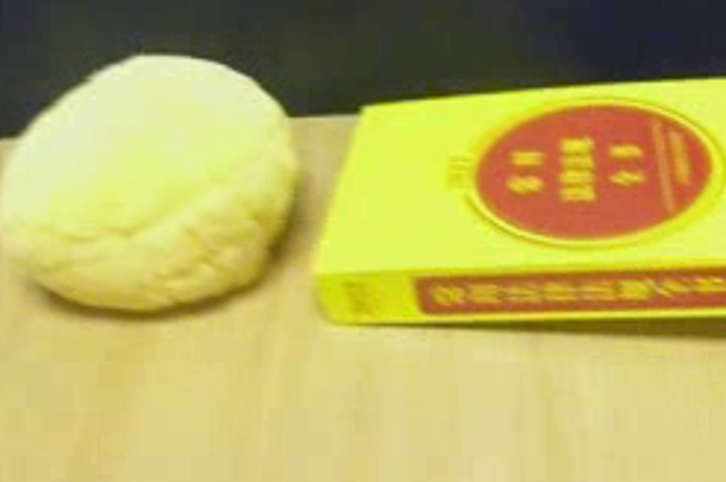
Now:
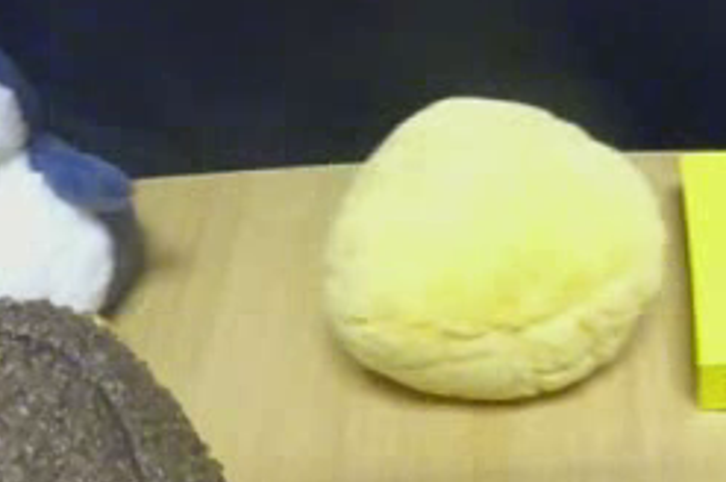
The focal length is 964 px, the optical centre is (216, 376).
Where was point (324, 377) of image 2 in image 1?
[12, 296]
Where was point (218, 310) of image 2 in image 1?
out of view
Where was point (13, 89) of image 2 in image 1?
out of view
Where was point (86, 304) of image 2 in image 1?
out of view
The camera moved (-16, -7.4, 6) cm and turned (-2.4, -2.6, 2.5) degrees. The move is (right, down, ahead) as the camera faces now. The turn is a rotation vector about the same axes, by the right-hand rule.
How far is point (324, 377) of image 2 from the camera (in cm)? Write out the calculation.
Same point in image 1: (12, 296)
Lens distortion: too large to triangulate
Estimated depth ≈ 52.0 cm
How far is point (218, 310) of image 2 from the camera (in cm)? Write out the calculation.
Same point in image 1: out of view, so can't triangulate
Estimated depth ≈ 57.5 cm
